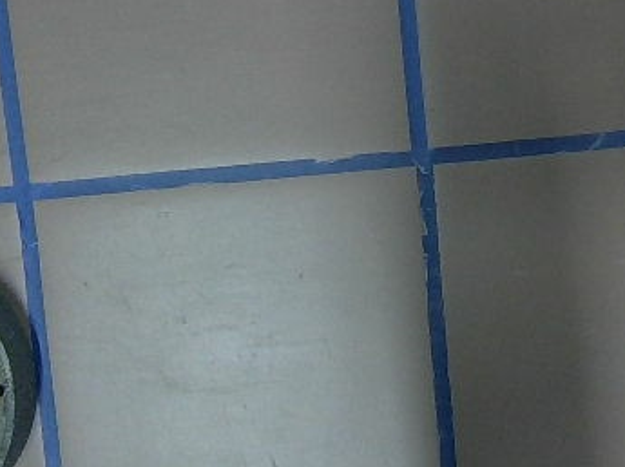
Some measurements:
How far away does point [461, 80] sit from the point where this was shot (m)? It's roughly 0.488m from the lens.
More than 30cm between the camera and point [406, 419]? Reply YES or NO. YES.
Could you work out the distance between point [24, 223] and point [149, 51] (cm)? That's roughly 12.8cm.
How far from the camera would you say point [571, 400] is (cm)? 50.4cm from the camera.
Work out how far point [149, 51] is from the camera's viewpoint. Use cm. About 49.5cm from the camera.
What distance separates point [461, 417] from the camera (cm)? Close to 50.9cm.
